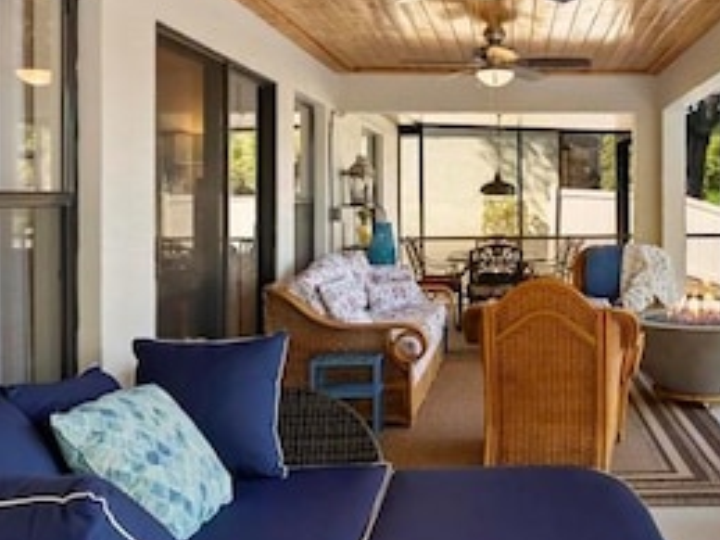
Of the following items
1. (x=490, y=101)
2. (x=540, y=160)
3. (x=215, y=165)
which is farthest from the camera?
(x=540, y=160)

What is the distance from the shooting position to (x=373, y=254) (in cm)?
780

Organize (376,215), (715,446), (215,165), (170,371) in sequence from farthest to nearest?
1. (376,215)
2. (215,165)
3. (715,446)
4. (170,371)

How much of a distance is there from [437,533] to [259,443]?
78cm

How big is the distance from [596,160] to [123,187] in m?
8.79

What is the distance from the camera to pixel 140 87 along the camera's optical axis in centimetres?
352

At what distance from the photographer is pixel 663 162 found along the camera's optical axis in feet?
21.5

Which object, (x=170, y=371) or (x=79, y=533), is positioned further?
(x=170, y=371)

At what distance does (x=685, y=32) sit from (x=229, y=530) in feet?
14.3

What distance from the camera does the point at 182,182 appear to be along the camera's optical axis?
430 centimetres

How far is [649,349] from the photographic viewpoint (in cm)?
501

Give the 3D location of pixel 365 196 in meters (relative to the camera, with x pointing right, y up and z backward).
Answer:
(0.15, 0.90, -8.97)

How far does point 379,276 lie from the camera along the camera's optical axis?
6.43 m

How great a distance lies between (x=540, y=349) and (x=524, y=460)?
0.57m

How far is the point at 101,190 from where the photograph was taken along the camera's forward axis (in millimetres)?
3225

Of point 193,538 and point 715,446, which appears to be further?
point 715,446

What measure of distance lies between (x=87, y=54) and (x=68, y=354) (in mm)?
1159

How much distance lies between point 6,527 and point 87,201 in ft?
5.74

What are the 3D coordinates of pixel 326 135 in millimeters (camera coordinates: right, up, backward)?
(-243, 1286, -7151)

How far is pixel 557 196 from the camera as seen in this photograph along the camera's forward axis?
10.9m

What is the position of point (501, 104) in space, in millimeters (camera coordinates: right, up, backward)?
(1413, 1637, -7077)

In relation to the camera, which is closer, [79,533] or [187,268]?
[79,533]

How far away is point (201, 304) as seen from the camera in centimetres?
458
